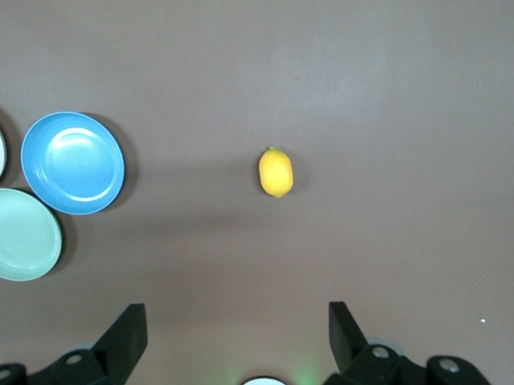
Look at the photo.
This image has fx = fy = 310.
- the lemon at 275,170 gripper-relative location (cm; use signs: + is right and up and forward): [4, 6, 38]
